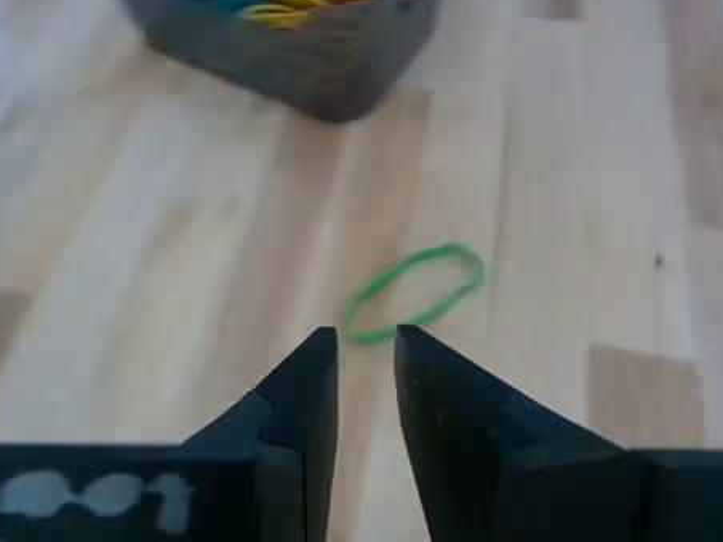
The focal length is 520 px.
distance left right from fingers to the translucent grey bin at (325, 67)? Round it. 1 centimetre left.
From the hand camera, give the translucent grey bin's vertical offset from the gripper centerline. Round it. 6 centimetres up.
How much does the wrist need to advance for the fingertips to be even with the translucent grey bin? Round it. 19 centimetres.
